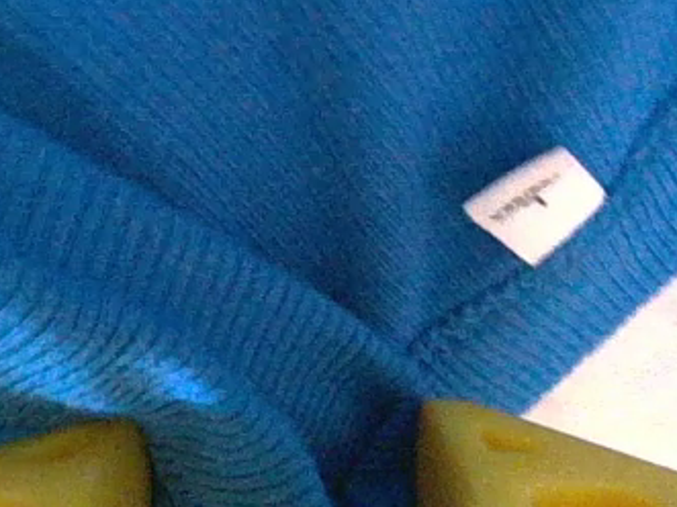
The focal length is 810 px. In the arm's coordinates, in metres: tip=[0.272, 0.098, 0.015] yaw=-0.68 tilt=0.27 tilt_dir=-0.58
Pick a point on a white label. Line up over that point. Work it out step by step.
White label: pixel (536, 203)
Where the gripper would land: (279, 444)
Offset right in the image ≈ 0.031 m
Offset up in the image ≈ 0.025 m
Image right, in the arm's axes = (cos(yaw), sin(yaw)) = (cos(-0.68), sin(-0.68)) = (0.778, -0.629)
Image up, in the arm's axes = (-sin(yaw), cos(yaw)) = (0.629, 0.778)
Move = offset right × image right + offset up × image up = 0.031 × (0.778, -0.629) + 0.025 × (0.629, 0.778) = (0.040, 0.000) m
New position = tip + move = (0.272, 0.098) + (0.040, 0.000) = (0.312, 0.098) m
Length of the move = √(0.040² + 0.000²) = 0.040 m
Lined up before the move (within 0.02 m)? 0.040 ≥ 0.02, so no
